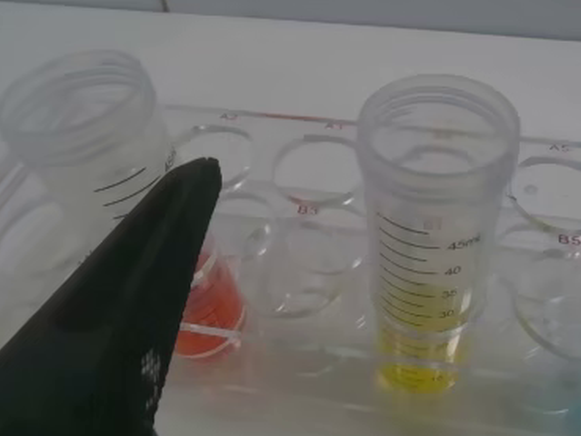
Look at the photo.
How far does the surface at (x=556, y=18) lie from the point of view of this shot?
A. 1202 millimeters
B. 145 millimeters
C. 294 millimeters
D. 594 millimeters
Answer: C
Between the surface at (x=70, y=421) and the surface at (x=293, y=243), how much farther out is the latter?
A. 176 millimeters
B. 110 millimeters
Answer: B
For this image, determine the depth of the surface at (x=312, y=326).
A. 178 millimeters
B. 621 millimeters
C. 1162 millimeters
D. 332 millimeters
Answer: A
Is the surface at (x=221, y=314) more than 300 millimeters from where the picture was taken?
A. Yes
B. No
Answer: B
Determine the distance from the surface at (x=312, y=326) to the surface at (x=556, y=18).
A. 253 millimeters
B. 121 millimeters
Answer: A
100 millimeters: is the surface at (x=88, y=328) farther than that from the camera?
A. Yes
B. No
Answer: B
